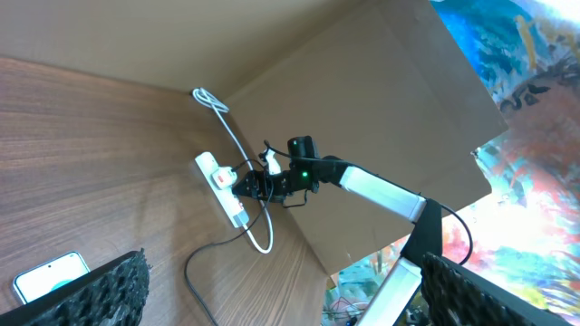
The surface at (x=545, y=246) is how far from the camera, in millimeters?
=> 2347 millimetres
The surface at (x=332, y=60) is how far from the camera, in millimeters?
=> 1015 millimetres
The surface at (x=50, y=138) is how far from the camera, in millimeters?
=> 409 millimetres
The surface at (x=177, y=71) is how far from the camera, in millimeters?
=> 738 millimetres
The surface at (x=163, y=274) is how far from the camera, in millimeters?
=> 455 millimetres
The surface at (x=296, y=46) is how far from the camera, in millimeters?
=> 1018 millimetres
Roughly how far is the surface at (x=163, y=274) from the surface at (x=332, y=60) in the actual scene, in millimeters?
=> 845 millimetres
